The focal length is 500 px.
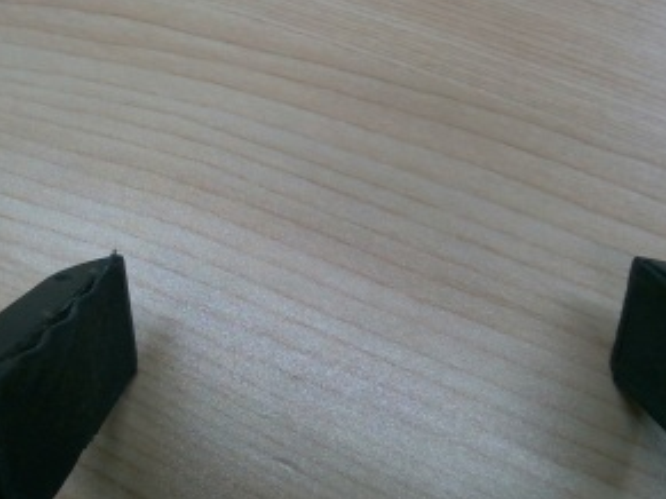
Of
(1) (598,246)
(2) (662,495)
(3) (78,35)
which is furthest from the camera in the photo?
(3) (78,35)

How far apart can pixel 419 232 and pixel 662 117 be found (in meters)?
0.071

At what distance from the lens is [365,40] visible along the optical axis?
0.136 metres

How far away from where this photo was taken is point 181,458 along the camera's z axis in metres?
0.091

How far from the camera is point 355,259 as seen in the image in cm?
10.7

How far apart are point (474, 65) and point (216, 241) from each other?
0.082 meters

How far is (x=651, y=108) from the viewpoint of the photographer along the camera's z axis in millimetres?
125

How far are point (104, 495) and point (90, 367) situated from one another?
33mm

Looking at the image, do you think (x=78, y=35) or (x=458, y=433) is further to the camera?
(x=78, y=35)

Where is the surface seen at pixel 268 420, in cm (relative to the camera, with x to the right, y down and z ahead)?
(-1.2, 3.2, 9.3)

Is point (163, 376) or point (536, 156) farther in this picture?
point (536, 156)

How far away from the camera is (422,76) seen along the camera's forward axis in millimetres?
130

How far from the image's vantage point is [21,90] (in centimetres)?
12.8

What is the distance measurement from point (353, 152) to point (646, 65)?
0.274ft

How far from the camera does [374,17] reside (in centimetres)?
14.0

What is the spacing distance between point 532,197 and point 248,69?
79 mm

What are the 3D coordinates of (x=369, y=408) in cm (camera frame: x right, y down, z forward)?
(0.7, 3.0, 9.4)

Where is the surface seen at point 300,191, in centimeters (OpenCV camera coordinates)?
(-0.7, -1.3, 11.4)

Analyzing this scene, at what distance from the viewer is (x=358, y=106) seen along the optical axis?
0.125m

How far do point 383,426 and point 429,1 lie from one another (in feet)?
0.385

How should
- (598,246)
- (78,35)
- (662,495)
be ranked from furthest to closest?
(78,35), (598,246), (662,495)

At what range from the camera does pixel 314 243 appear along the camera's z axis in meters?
0.109
